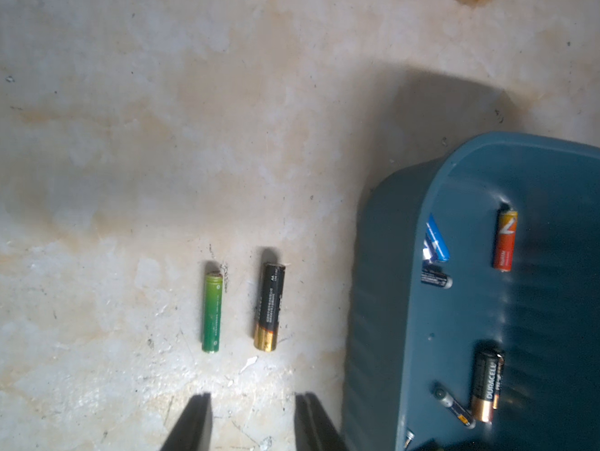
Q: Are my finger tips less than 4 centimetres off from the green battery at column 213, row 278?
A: No
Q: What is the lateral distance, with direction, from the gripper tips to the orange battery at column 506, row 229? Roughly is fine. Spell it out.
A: Right: eighteen centimetres
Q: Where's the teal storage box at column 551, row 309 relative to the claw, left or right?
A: Right
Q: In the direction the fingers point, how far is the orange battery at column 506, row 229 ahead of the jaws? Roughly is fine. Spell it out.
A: Fourteen centimetres
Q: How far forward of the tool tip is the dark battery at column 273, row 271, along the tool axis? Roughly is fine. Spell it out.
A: Nine centimetres
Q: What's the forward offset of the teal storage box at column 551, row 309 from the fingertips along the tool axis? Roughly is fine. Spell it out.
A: Eleven centimetres
